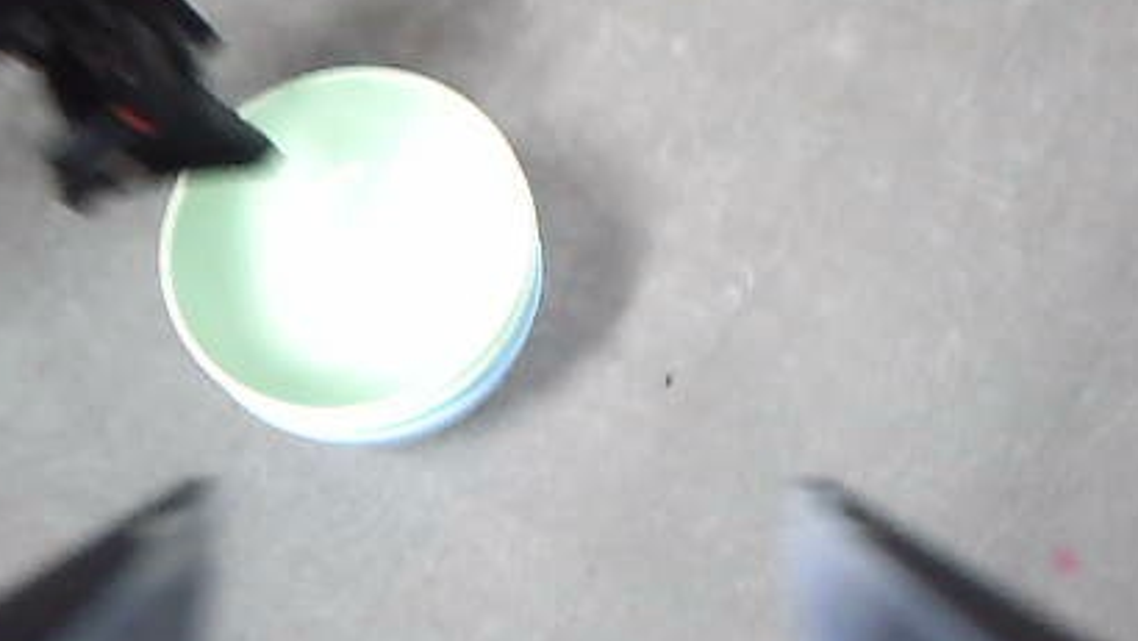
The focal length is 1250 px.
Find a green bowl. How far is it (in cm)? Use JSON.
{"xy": [351, 278], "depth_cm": 51.6}
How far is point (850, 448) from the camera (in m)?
0.482
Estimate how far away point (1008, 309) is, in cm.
50.0
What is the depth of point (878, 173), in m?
0.532
